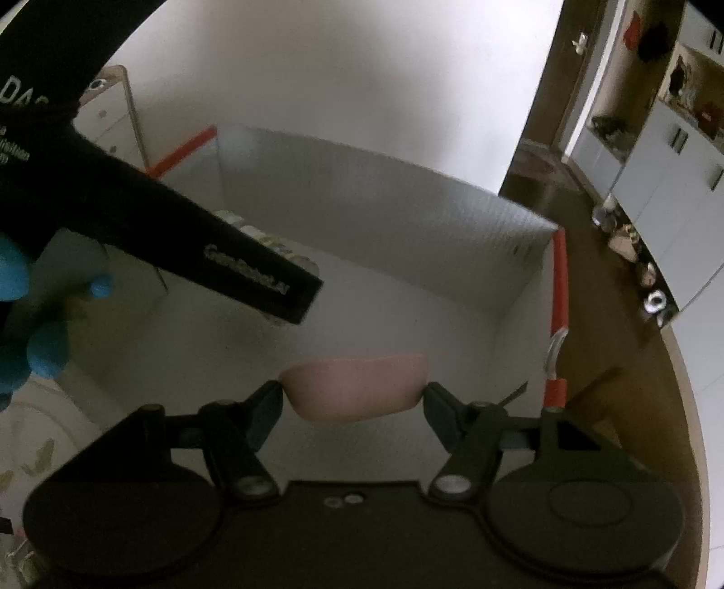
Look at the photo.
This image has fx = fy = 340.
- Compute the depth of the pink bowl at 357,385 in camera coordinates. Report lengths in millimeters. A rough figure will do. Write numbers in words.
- one hundred twenty-nine millimetres
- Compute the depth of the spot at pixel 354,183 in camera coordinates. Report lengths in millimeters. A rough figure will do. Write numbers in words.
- two hundred thirty-six millimetres
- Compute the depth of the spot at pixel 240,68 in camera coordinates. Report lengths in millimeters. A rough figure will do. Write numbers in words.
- seven hundred forty millimetres
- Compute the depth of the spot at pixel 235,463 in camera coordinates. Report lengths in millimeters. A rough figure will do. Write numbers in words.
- sixty-eight millimetres
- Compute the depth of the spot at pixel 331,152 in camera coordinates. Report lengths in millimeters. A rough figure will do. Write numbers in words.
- two hundred twenty-four millimetres
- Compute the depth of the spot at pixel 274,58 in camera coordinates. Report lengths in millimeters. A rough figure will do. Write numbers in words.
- seven hundred twenty-four millimetres
